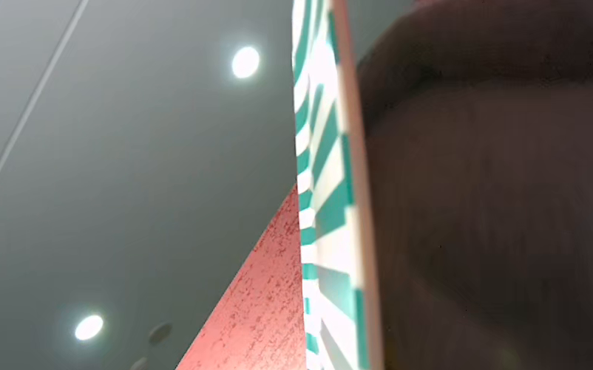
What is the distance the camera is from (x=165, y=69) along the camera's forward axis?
1.928 m

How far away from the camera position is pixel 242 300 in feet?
2.430

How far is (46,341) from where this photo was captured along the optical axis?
230.7 cm

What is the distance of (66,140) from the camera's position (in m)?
1.832

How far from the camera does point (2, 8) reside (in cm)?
149.9

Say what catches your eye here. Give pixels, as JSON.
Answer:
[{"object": "plate", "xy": [329, 164]}]

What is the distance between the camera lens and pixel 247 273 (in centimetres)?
73.9

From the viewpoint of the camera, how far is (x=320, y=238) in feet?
0.366

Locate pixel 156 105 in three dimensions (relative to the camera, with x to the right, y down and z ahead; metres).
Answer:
(-0.499, -0.268, 1.993)

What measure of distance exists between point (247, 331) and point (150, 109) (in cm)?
140.9

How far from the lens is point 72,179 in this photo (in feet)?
6.341

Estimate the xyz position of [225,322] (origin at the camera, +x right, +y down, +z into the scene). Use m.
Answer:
(-0.098, 0.191, 0.752)
